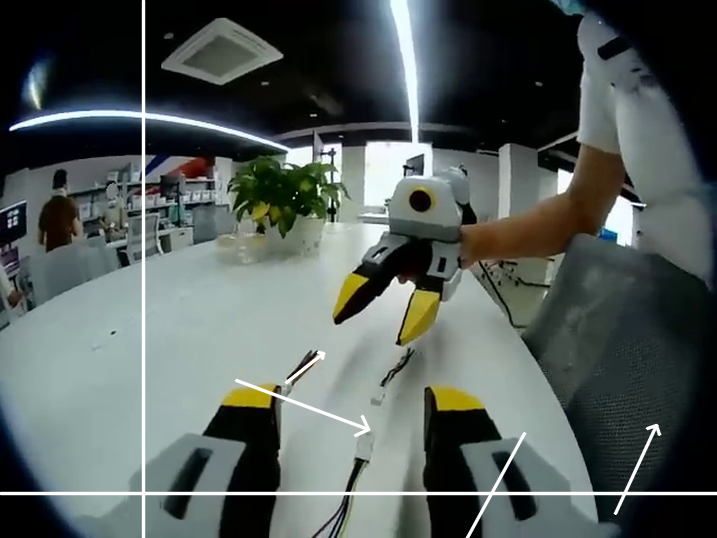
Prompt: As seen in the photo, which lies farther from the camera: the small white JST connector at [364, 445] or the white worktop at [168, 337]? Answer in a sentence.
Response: The white worktop, it's more distant.

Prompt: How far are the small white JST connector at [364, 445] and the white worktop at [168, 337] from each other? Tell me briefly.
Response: ~29cm

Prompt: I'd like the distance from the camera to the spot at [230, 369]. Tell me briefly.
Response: 21cm, roughly.

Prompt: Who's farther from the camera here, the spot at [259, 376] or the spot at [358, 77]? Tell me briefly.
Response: Looks like the spot at [358, 77].

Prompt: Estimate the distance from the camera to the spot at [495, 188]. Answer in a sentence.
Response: It's about 465cm away.

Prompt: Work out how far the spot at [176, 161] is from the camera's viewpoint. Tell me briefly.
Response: Looks like 405cm.

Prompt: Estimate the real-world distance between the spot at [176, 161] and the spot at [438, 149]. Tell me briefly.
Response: Just about 651cm.

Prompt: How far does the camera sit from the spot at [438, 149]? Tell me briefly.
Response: Close to 489cm.

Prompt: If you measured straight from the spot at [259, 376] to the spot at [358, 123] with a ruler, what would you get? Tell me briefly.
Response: 557cm

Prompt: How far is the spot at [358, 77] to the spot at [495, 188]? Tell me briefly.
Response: Best guess: 399cm.

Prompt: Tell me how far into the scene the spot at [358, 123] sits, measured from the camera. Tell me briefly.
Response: About 446cm from the camera.

